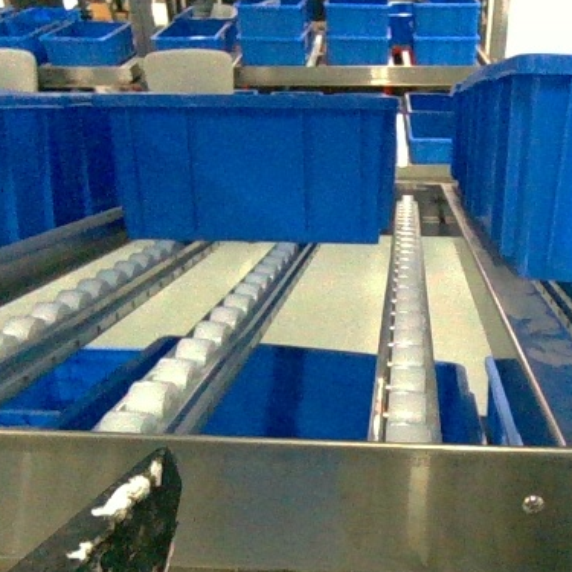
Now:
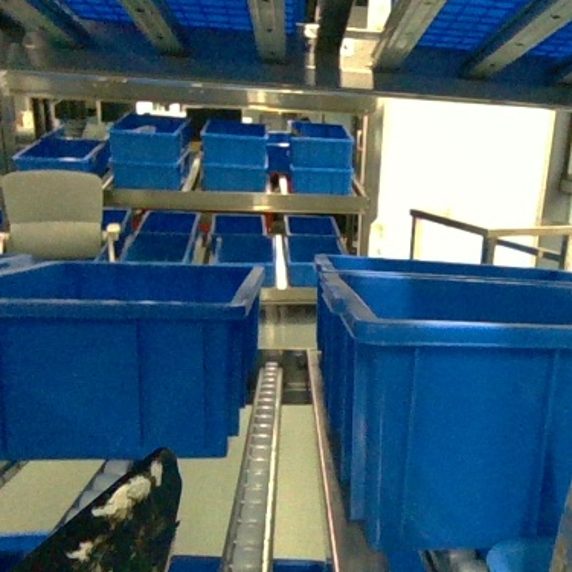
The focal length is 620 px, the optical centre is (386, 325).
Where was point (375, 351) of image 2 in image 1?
[532, 86]
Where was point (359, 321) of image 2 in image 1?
[516, 58]
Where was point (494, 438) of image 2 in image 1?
out of view
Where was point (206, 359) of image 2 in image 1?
[363, 150]
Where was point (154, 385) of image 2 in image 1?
[318, 174]
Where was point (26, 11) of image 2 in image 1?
out of view
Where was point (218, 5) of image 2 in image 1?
out of view
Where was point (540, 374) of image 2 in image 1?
out of view
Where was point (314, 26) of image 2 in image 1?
out of view
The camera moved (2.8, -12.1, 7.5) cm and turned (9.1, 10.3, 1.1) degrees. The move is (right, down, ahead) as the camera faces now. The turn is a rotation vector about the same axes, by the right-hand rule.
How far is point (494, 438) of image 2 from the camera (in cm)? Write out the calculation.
Same point in image 1: out of view, so can't triangulate
Estimated depth ≈ 43.8 cm
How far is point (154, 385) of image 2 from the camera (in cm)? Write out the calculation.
Same point in image 1: (318, 174)
Lens distortion: small
With the camera's turn undone = (318, 174) rotated by (-9.1, -10.3, -1.1) degrees = (203, 274)
Disparity in y = 274 - 385 = -111 px
Pixels from centre = 274 - 325 = -51 px
Depth = (focal length * move down - pixels from centre * move ahead) / disparity = (620 * (-12.1) - (-51) * 7.5) / (-111) = (-7502 - (-382.5)) / (-111) = -7119.5 / (-111) = 64.1 cm
